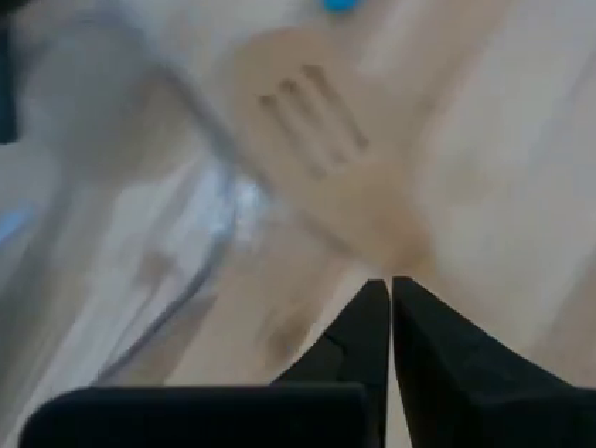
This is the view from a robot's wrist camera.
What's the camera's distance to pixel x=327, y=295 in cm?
20.4 centimetres
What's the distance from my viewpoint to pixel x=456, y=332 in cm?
7.3 centimetres
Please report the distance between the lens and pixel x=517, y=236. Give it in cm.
19.2 centimetres
